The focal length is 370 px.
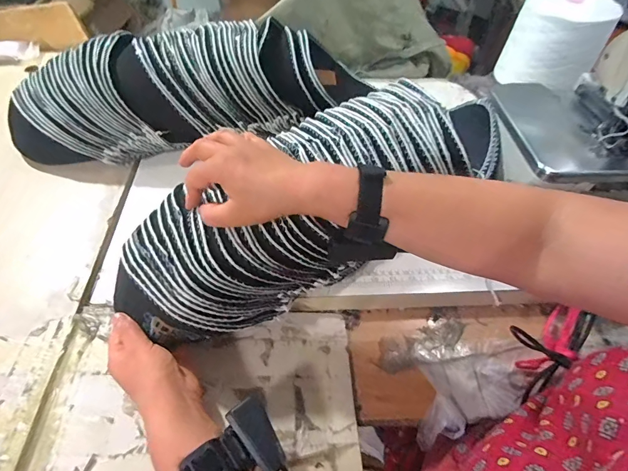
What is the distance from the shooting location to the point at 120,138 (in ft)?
1.871

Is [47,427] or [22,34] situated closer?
[47,427]

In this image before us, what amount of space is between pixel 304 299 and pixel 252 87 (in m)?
0.328

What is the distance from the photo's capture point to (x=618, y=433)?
0.201 metres

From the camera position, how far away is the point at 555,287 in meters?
0.308

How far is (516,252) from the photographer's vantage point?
0.317m

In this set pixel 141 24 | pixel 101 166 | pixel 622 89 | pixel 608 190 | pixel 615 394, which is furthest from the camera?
pixel 141 24

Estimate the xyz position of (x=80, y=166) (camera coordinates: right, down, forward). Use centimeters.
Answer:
(-38.0, -11.3, 60.0)

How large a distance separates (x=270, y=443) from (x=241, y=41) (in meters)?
0.539

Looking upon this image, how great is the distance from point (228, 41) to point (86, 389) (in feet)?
1.642

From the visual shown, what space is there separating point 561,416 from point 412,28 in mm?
739

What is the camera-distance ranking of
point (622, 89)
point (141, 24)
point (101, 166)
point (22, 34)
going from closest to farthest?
point (622, 89)
point (101, 166)
point (22, 34)
point (141, 24)

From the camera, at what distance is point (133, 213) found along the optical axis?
555mm

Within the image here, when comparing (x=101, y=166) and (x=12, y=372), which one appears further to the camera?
(x=101, y=166)

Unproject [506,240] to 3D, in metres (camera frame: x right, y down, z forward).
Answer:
(0.166, 0.005, 0.317)

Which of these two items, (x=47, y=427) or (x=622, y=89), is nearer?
(x=47, y=427)

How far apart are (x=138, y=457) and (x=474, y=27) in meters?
2.869

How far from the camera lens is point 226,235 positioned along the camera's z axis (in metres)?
0.380

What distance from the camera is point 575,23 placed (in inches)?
24.54

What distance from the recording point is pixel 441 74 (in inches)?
33.00

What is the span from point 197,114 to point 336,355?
1.329ft

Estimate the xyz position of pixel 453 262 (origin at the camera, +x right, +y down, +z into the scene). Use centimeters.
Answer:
(13.3, 2.5, 34.9)

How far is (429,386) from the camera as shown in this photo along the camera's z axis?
44.1cm
